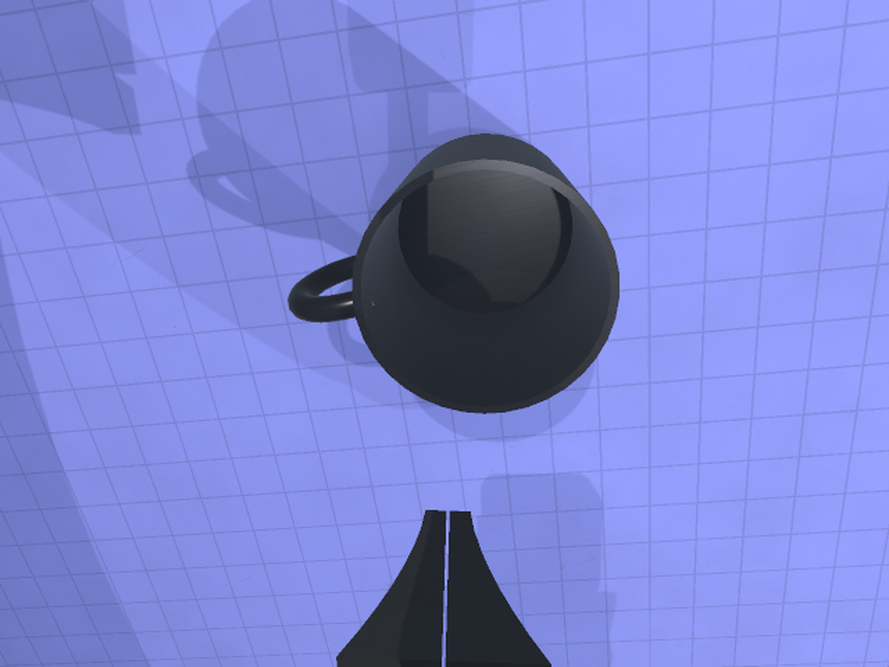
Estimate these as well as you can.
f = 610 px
- distance from fingertips to pixel x=547, y=192: 18.0 cm
- Tool tip up/down in camera frame to the mug located at x=477, y=280: up
- Up/down (gripper camera) from the tool axis to pixel x=190, y=635: down
- fingertips to the mug located at x=477, y=280 along approach axis: 16.6 cm
- left or right from the fingertips to the mug located at x=477, y=280: right
